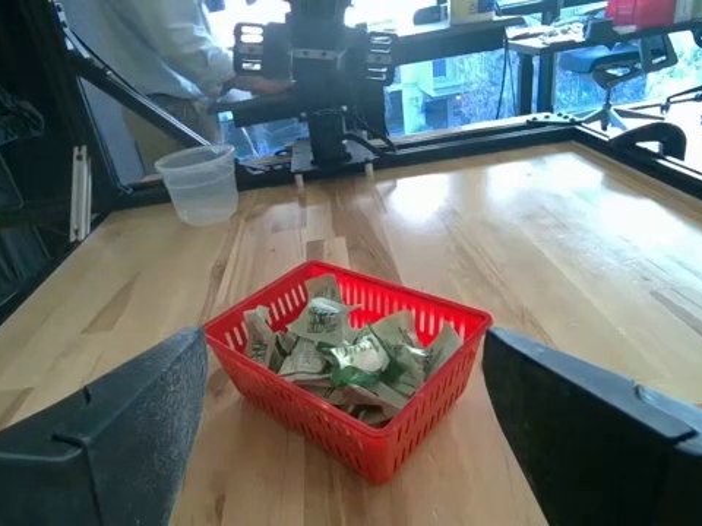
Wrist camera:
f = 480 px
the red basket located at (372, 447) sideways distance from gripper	0.021 m right
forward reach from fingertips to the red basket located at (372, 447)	0.088 m
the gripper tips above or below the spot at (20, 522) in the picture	above
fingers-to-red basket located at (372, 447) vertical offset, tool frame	0.108 m down
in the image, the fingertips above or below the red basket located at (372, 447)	above
